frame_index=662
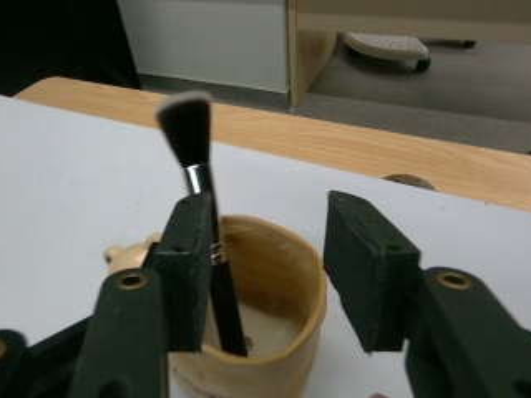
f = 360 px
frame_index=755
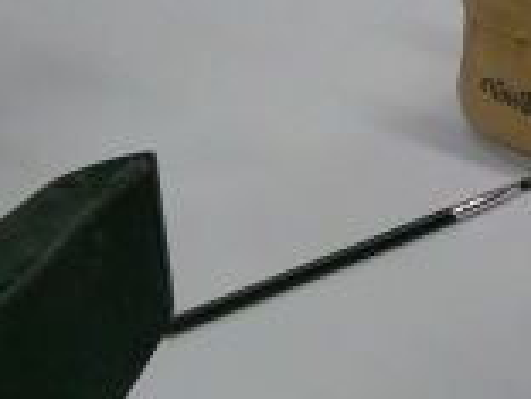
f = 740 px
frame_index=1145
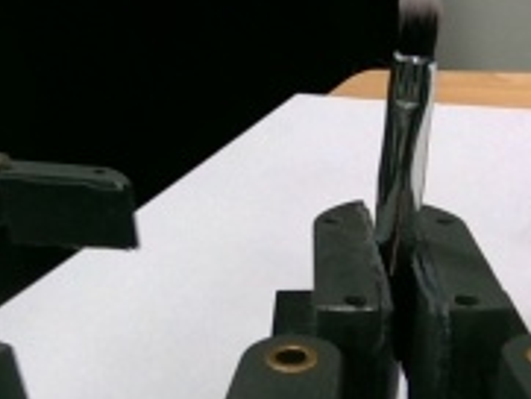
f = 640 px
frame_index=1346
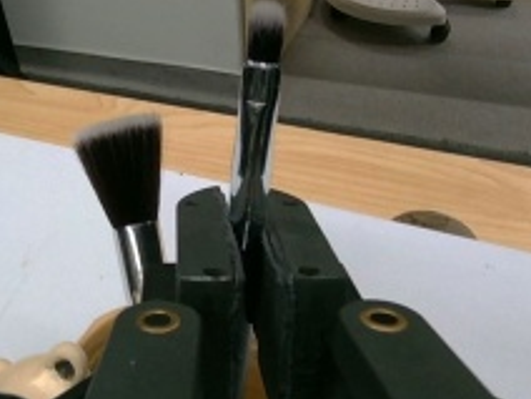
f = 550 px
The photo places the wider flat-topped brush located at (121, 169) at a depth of 14.8 centimetres.
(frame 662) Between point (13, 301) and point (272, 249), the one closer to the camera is point (272, 249).
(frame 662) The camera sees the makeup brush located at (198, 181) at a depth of 15.2 centimetres.
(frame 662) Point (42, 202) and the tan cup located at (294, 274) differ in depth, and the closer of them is the tan cup located at (294, 274).
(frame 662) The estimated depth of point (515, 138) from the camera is 132.5 centimetres.
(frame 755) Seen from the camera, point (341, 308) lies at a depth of 26.4 centimetres.
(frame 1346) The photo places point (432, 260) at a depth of 28.3 centimetres.
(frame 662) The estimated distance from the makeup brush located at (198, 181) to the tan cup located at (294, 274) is 6.4 centimetres.
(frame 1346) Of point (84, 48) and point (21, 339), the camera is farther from point (84, 48).
